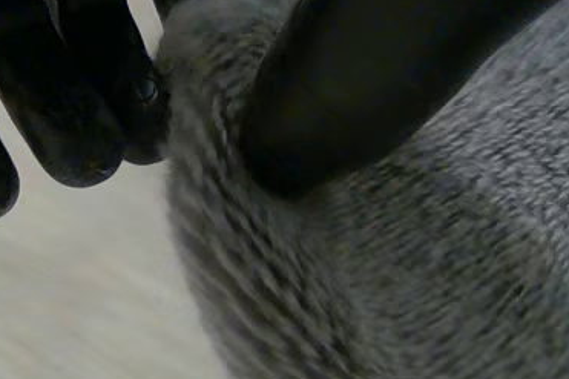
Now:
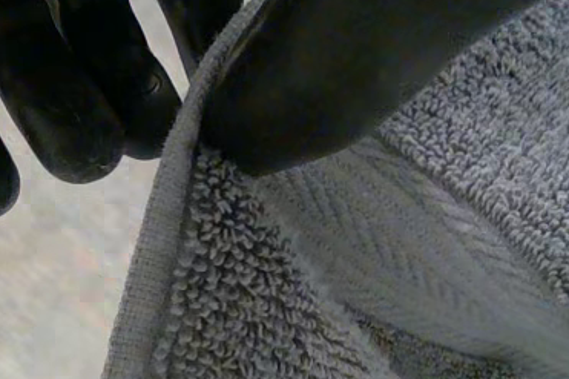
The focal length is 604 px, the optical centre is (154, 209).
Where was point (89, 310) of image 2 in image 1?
out of view
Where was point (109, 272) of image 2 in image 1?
out of view
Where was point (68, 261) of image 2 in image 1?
out of view
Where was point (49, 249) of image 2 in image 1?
out of view
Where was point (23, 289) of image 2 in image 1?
out of view
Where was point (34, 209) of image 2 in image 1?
out of view
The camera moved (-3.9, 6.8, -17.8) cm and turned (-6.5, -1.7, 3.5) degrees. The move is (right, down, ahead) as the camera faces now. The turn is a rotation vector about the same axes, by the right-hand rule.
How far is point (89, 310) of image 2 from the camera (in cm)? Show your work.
Match in image 1: out of view, so can't triangulate
Estimated depth ≈ 67.7 cm
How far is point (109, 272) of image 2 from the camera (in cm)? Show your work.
Match in image 1: out of view, so can't triangulate
Estimated depth ≈ 68.2 cm
